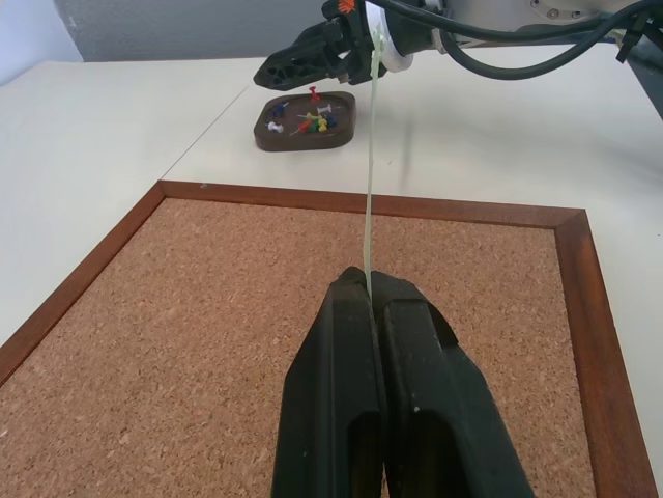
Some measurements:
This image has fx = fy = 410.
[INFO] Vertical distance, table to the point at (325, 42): 8 centimeters
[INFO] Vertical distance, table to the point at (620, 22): 9 centimeters
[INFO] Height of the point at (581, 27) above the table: 9 centimeters
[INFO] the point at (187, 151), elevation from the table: 0 centimeters
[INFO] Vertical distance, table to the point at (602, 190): 0 centimeters
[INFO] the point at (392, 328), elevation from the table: 12 centimeters
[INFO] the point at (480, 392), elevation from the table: 11 centimeters
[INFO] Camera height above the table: 17 centimeters
